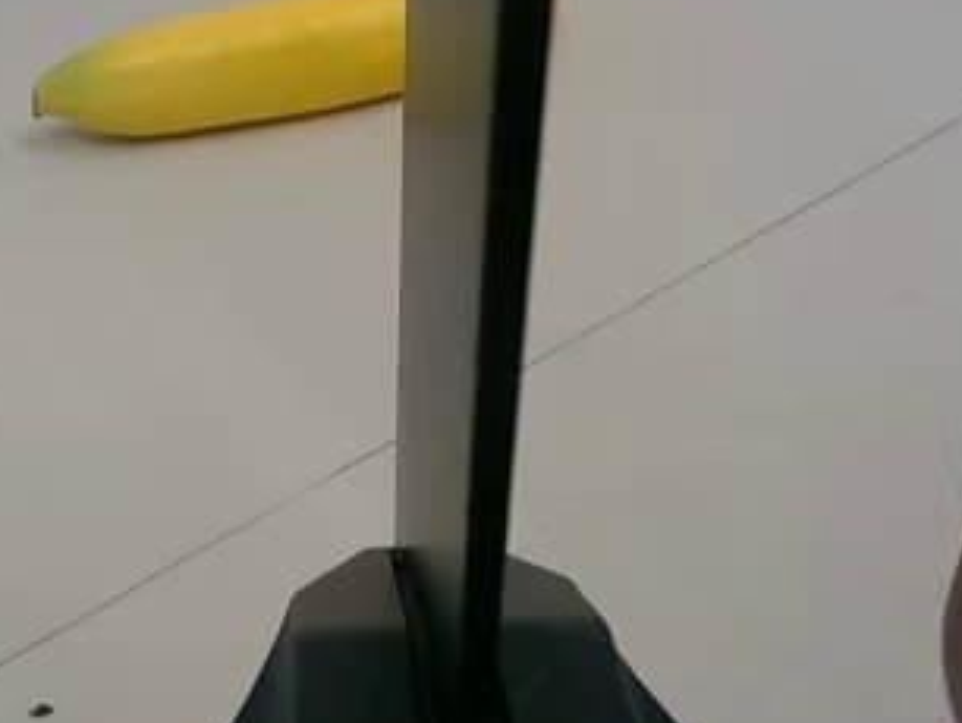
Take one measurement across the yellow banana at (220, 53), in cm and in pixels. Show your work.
Real size ~ 3.0 cm
Opposite edges: (212, 12), (234, 123)
Size in pixels = sqrt((234 - 212)**2 + (123 - 12)**2) = 113 px
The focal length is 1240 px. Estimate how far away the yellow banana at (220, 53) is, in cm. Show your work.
Distance = focal length * real size / size in pixels = 1240 * 3.0 / 113 = 32.9 cm
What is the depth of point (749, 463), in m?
0.219
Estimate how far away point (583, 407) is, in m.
0.237
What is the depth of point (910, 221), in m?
0.282
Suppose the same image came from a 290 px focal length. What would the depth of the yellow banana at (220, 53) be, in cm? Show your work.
Distance = focal length * real size / size in pixels = 290 * 3.0 / 113 = 7.7 cm
